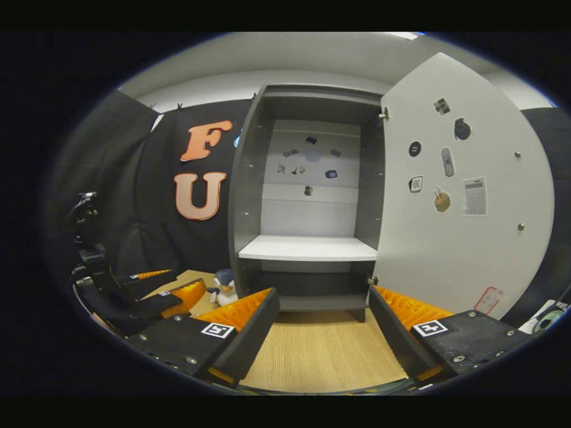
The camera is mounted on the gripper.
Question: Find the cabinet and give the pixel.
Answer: (308,196)

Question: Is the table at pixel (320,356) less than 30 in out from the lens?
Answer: Yes.

